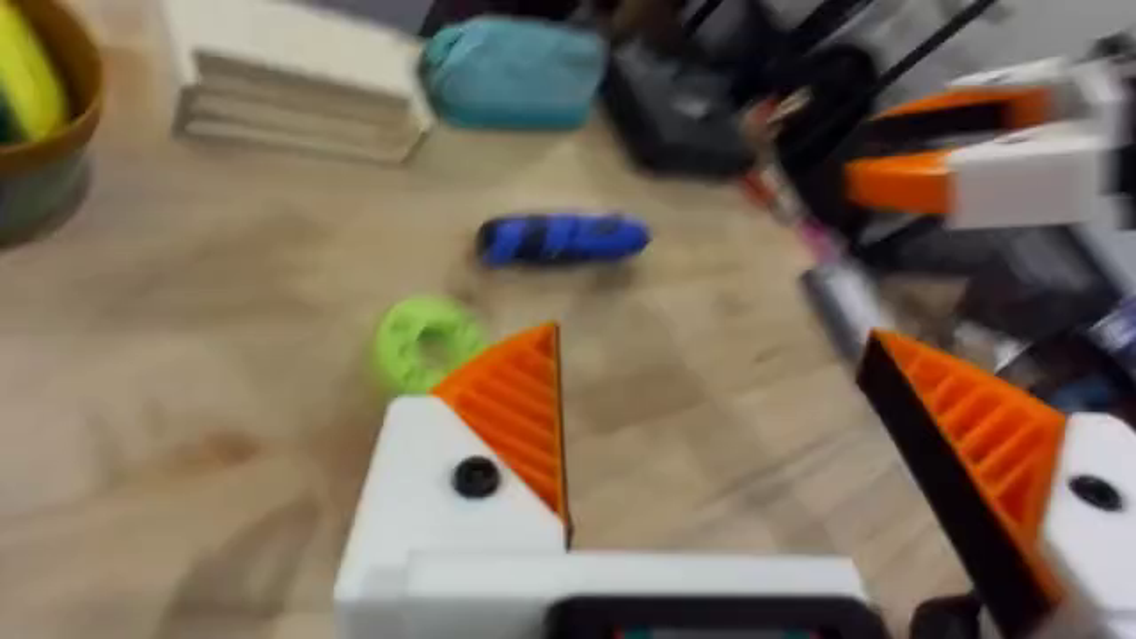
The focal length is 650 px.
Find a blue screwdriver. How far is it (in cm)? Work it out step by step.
Position in the image: (560, 238)
Edge pixels: (562, 213), (564, 264)
Apparent span = √((564 - 562)² + (264 - 213)²) = 51 px
True span ≈ 4.8 cm
Distance from the camera = focal length · true span / apparent span = 650 · 4.8 / 51 = 61.2 cm
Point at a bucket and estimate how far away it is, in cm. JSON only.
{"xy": [43, 160], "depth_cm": 30.5}
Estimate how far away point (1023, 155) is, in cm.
27.6
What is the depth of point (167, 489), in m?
0.342
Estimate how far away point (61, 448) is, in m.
0.323
